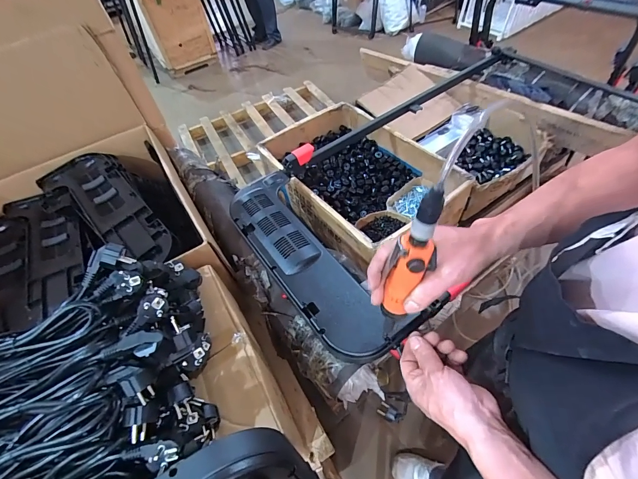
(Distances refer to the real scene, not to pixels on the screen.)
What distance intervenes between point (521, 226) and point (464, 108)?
0.84 meters

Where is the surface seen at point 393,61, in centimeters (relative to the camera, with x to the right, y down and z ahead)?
(28.6, -68.3, 125.4)

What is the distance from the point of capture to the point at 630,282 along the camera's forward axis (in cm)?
28.2

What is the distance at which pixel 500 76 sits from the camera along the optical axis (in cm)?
106.1

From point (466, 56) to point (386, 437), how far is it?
140.8 centimetres

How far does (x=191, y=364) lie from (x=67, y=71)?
31.53 inches

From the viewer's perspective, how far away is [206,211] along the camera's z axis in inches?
32.47

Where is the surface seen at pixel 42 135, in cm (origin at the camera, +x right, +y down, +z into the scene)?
(-72.8, -27.3, 85.7)

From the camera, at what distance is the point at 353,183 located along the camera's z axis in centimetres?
99.8

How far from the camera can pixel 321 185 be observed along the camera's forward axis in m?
1.00

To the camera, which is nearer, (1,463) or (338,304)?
(1,463)

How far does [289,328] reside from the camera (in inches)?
24.32

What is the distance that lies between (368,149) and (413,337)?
70.2cm

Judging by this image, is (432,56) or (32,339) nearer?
(32,339)

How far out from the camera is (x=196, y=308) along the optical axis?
51.3 centimetres

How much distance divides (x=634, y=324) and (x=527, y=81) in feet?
3.39

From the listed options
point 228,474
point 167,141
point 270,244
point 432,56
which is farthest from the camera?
point 432,56

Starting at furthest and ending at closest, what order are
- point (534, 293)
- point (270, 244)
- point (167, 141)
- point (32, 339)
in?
point (167, 141), point (270, 244), point (32, 339), point (534, 293)

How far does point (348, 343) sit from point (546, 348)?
10.91 inches

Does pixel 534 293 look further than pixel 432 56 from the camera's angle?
No

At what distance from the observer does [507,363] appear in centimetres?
41.7

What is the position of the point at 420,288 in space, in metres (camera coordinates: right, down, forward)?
(0.120, 0.058, 0.384)

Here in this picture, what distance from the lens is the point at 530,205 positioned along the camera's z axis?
0.41 meters
